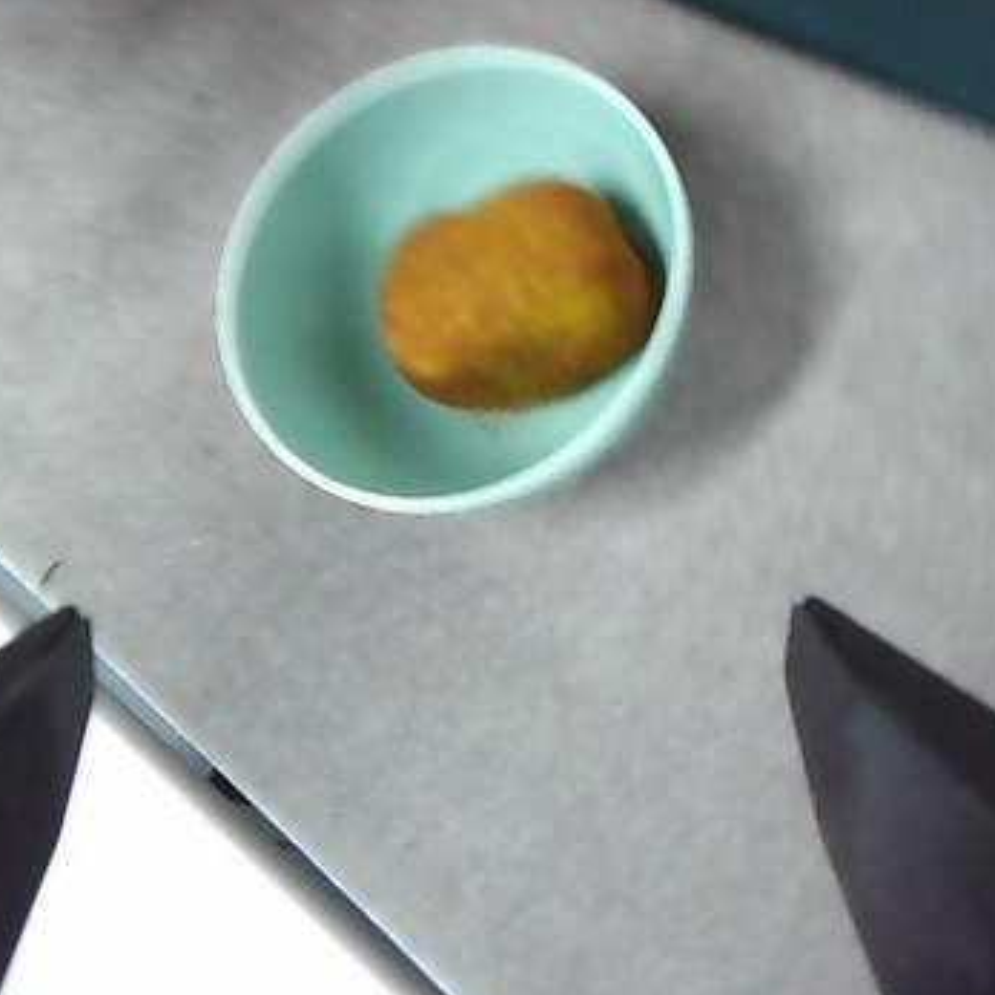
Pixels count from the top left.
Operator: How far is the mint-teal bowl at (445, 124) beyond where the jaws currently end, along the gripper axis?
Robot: 9.3 inches
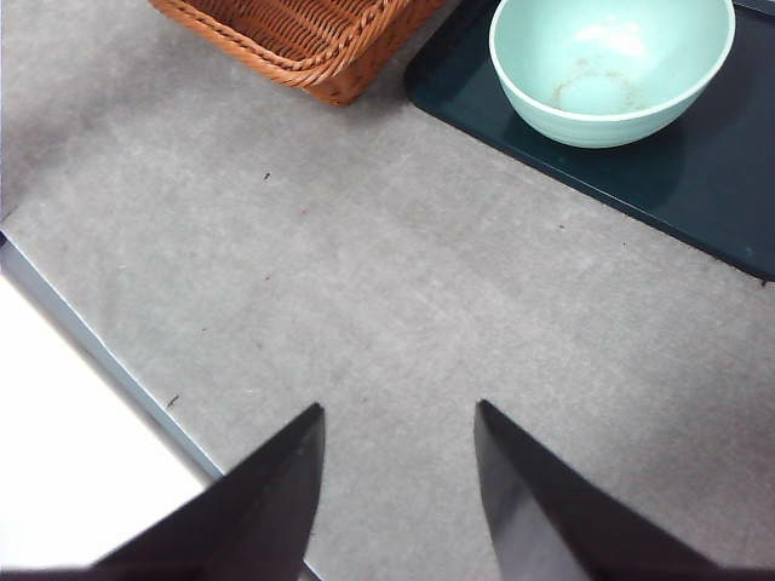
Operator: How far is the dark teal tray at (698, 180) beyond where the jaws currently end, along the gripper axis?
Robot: 7.8 inches
